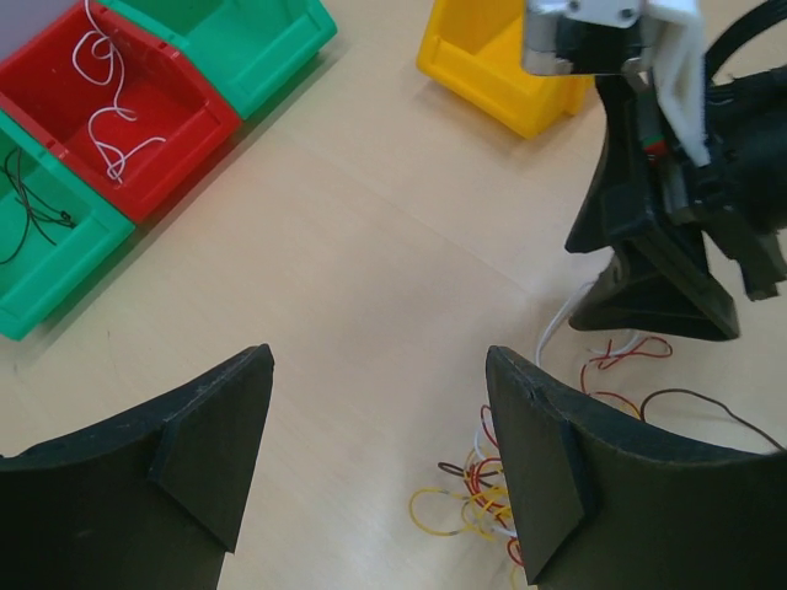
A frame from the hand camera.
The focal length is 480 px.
Measuring x from the photo's centre, increasing to the left, is the red bin near (170,105)'s horizontal error positive or negative?
Answer: positive
Would rotating the camera to the right push the yellow bin near (520,103) further from the centre of view?
Answer: no
